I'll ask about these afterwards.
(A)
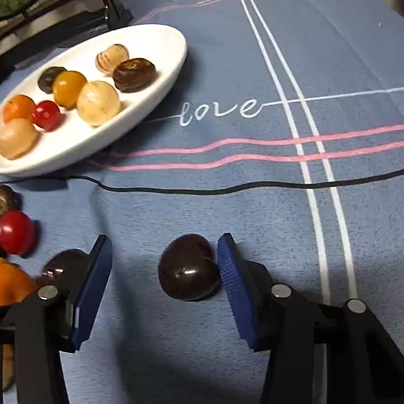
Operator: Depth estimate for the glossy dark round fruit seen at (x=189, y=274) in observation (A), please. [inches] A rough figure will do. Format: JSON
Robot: {"estimate_in": 4}
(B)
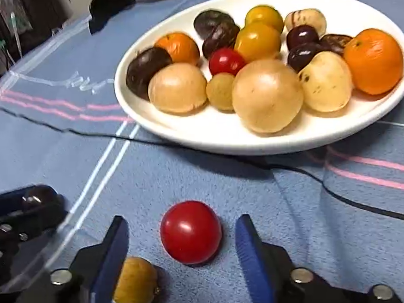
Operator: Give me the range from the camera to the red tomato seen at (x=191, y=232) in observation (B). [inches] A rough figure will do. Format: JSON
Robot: {"estimate_in": 5}
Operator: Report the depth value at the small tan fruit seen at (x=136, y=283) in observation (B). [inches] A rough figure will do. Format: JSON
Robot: {"estimate_in": 5}
